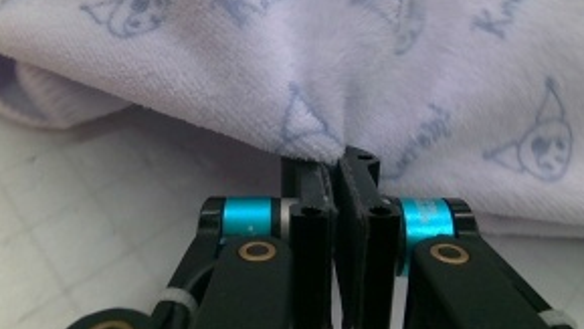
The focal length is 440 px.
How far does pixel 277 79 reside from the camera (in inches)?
3.80

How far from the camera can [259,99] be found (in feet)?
0.31

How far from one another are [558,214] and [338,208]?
63mm

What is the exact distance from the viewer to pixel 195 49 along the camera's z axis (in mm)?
98

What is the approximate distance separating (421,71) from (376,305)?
7.2cm

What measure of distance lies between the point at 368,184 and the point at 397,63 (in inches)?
2.09

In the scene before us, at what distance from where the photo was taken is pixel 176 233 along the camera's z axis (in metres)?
0.13

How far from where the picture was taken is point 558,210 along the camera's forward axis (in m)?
0.11

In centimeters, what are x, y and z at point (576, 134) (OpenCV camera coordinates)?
(7.7, -0.8, 11.9)

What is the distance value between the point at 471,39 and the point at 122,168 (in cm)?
11.6

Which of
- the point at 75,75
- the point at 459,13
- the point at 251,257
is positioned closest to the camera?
the point at 251,257

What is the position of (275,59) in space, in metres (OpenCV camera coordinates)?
(-0.004, -0.023, 0.098)

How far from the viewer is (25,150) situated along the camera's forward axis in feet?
0.46

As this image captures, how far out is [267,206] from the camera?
0.09 m

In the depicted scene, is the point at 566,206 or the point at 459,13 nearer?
the point at 566,206

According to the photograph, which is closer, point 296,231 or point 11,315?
point 296,231

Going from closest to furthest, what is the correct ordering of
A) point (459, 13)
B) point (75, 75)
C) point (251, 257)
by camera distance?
point (251, 257), point (75, 75), point (459, 13)

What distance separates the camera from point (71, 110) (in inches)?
5.43

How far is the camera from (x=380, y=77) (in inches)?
4.82

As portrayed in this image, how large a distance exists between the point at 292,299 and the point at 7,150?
0.401 feet

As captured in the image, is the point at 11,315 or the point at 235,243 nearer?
the point at 235,243

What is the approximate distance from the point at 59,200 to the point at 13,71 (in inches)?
1.75

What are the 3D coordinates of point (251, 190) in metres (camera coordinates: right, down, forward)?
(-0.013, 0.008, 0.140)
